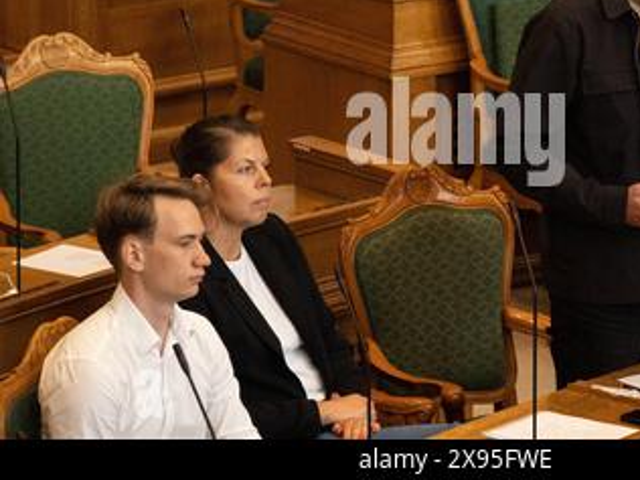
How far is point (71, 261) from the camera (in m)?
10.555
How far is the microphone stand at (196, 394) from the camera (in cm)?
858.6
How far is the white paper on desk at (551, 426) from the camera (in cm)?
919.5
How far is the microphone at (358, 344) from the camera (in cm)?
1076.6
